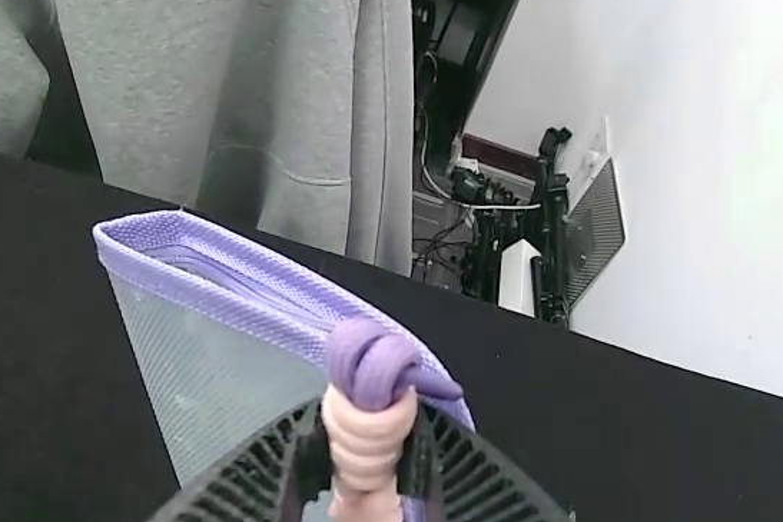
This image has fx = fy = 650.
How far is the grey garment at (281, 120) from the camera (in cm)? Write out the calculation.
Physical size ~ 33.9 cm
Endpoints: (88, 120), (411, 120)
Size in pixels = 411 - 88 = 323 px
Distance from the camera = focal length * physical size / size in pixels = 650 * 33.9 / 323 = 68.2 cm
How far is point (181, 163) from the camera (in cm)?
70.8
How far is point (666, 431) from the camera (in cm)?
50.1
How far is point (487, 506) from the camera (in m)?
0.103
